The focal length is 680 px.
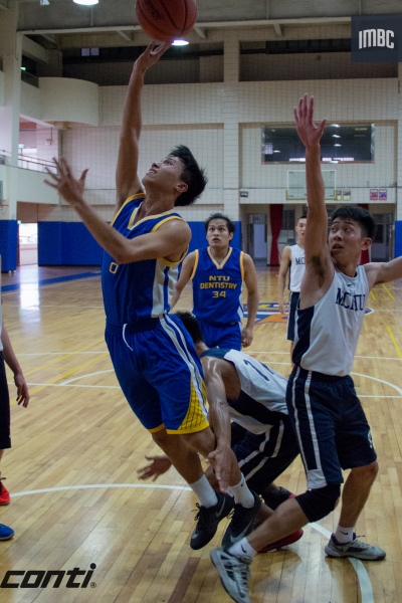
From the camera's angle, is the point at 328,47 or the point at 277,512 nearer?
the point at 277,512

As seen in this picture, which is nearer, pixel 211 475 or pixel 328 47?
pixel 211 475

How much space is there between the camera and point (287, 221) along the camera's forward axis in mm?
26219

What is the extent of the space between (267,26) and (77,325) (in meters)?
15.5

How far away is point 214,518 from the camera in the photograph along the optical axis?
316 cm

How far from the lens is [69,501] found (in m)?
3.89

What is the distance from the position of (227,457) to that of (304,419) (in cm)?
36

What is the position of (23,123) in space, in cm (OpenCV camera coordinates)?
(-671, -674, 2569)

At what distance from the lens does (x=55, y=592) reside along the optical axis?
112 inches

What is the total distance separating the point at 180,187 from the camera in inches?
129

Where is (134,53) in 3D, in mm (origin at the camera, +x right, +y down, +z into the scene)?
(-2464, -9133, 25047)

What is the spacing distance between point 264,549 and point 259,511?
0.70 ft

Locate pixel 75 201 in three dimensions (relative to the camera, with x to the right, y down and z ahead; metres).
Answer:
(-0.46, -0.37, 2.49)

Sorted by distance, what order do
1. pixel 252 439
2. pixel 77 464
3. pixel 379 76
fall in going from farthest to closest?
1. pixel 379 76
2. pixel 77 464
3. pixel 252 439

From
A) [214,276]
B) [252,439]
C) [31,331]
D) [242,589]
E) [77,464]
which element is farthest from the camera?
[31,331]

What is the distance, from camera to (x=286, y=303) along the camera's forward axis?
47.4 ft

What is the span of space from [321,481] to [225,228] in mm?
3094

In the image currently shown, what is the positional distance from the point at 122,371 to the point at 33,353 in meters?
5.97

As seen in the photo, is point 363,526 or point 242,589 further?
point 363,526

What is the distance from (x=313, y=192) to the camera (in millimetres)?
2770

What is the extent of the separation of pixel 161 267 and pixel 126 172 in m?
0.60

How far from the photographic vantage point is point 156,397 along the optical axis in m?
3.16

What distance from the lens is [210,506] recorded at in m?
3.17
